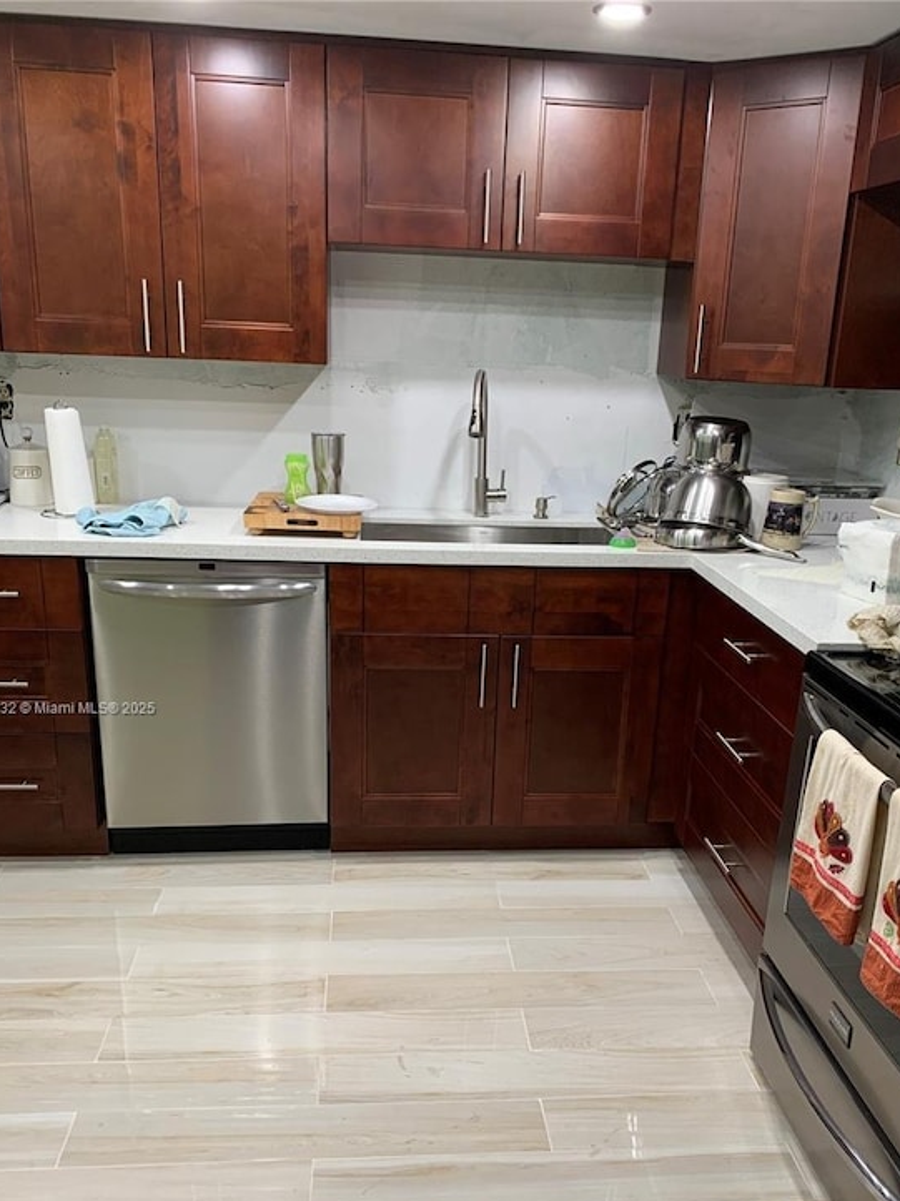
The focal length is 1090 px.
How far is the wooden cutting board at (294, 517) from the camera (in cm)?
300.2
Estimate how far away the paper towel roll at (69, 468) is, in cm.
311.1
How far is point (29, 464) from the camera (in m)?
3.21
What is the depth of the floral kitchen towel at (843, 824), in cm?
183.3
